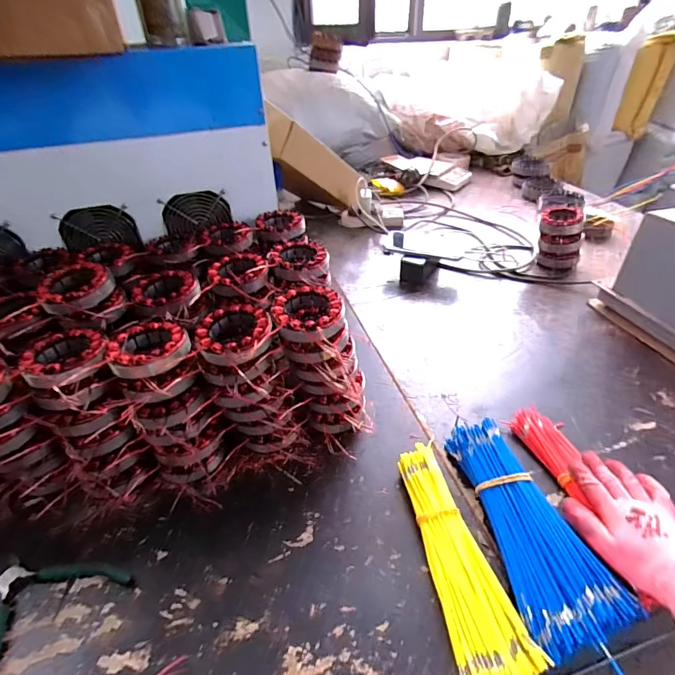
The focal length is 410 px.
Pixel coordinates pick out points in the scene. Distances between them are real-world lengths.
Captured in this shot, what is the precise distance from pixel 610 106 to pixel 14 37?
1949 millimetres

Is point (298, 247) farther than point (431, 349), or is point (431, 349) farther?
point (431, 349)

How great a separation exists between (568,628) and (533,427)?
0.235 meters

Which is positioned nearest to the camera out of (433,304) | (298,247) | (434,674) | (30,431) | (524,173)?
(434,674)

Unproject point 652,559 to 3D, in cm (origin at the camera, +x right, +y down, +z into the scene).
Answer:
(28.4, 20.0, 36.8)

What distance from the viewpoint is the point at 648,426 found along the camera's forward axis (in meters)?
0.561

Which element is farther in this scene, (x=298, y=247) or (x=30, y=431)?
(x=298, y=247)

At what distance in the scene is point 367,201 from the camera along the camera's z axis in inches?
42.67

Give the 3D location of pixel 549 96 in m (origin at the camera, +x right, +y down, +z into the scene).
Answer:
(0.762, -0.866, 1.466)

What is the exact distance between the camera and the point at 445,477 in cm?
50.6

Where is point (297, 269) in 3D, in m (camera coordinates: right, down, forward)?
(-0.056, -0.095, 0.576)

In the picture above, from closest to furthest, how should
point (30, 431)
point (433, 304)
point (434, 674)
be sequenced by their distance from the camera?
point (434, 674)
point (30, 431)
point (433, 304)

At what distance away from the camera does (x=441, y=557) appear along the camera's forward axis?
0.419m

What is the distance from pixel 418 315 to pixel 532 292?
10.11 inches

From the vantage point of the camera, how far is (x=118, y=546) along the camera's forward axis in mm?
469

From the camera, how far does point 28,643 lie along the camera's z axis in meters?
0.392

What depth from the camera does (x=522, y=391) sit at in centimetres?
62.7

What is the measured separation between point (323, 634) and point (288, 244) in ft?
1.619

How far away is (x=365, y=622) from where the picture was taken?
39.3 centimetres

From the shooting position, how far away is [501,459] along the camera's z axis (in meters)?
0.492

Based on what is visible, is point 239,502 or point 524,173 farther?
point 524,173

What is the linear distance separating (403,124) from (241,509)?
57.48 inches

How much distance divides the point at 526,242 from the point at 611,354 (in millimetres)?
411
